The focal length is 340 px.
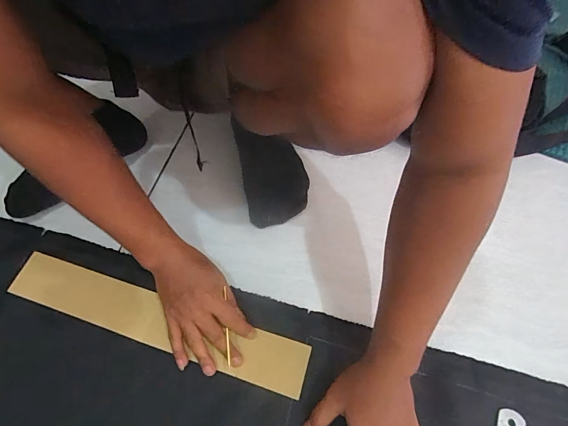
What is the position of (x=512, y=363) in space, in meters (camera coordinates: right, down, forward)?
(0.293, 0.194, 0.448)

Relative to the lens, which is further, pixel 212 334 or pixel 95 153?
pixel 212 334

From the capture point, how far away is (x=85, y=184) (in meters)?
0.344

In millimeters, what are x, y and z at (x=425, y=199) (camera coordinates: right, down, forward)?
(119, -11, 291)

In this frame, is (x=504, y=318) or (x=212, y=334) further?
(x=504, y=318)

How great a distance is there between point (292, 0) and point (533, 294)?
0.518 m

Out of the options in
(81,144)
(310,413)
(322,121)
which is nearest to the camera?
(322,121)

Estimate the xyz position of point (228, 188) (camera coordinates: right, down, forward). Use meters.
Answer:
(-0.091, -0.040, 0.548)

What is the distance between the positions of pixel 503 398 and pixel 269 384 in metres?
0.290

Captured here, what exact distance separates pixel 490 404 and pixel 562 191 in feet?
1.261

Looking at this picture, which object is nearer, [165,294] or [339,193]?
[165,294]

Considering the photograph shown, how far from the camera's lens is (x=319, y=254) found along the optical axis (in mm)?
513

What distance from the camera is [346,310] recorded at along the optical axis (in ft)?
1.556

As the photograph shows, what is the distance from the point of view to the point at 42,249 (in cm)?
50.9

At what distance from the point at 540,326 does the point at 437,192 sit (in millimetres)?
344

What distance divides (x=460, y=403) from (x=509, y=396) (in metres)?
0.062

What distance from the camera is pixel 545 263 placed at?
532 millimetres

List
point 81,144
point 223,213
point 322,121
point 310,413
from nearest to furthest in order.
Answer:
point 322,121 → point 81,144 → point 310,413 → point 223,213

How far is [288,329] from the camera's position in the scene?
1.514 feet

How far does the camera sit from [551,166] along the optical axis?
1.976 ft

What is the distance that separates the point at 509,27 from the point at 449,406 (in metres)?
0.420

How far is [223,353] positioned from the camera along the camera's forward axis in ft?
1.402

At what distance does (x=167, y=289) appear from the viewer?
1.386 feet
